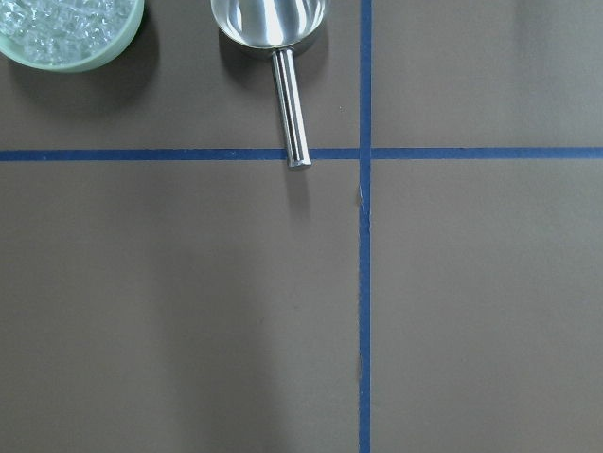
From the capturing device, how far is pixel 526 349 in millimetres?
393

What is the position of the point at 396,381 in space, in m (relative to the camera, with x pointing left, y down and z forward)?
(-0.085, 0.140, 0.395)

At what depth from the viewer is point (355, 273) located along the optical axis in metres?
0.39

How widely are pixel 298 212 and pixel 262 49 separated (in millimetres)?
138

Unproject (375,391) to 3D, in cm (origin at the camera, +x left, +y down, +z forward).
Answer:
(-6.7, 14.9, 39.5)

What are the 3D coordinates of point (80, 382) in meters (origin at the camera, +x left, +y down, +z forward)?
(0.200, 0.141, 0.398)

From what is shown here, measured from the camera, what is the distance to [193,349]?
396mm

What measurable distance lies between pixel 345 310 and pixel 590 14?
0.34 meters

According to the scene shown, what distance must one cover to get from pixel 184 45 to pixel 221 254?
18.9 cm

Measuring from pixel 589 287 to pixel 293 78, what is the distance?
1.044 feet

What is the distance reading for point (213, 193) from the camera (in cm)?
39.2

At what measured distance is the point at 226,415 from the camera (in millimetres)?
397

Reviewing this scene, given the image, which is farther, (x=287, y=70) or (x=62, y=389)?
(x=62, y=389)

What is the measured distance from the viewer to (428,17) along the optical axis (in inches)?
15.19

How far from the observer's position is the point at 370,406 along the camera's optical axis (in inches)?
15.57

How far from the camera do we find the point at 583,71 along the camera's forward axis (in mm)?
386

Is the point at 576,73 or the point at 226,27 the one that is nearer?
the point at 226,27

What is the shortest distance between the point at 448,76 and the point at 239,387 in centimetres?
33.5

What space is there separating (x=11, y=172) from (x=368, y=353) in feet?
1.18

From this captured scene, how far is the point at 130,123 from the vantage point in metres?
0.39

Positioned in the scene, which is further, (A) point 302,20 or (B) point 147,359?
(B) point 147,359
